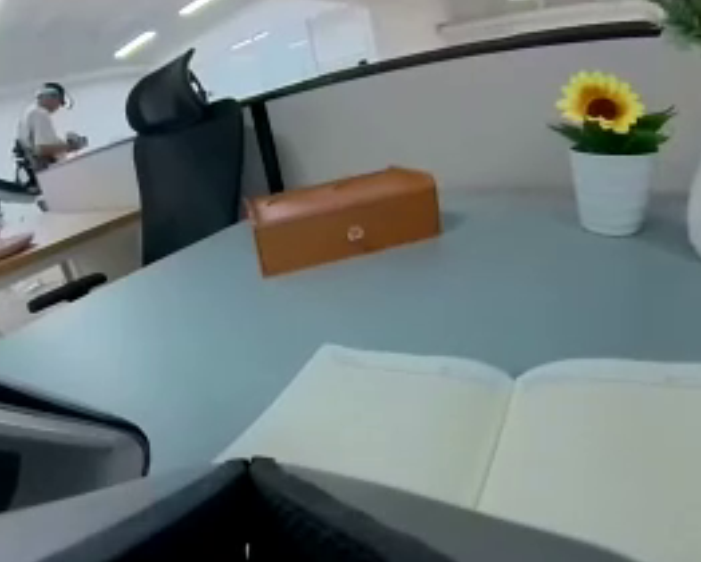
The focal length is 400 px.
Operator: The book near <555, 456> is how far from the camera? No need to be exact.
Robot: Approximately 8 in.
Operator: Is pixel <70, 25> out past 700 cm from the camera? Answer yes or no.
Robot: No.
